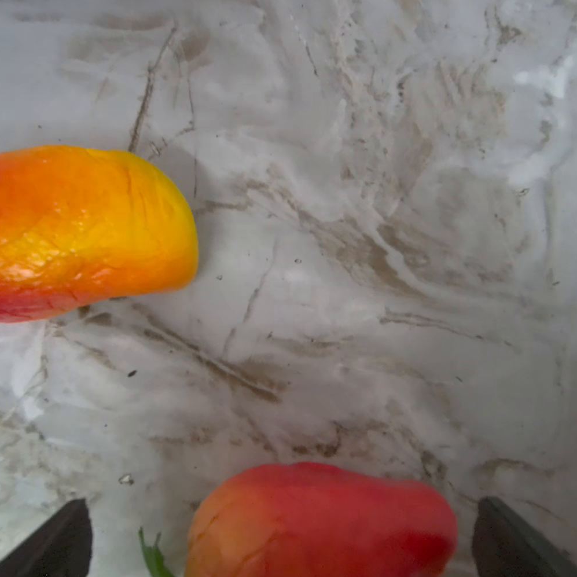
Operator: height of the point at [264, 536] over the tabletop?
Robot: About 45 mm.
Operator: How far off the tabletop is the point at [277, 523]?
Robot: About 44 mm.
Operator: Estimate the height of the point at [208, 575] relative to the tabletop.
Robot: About 41 mm.
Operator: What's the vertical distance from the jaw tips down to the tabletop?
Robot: About 38 mm.
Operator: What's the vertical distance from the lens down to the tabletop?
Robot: About 138 mm.
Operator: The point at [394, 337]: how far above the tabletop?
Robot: About 0 mm.
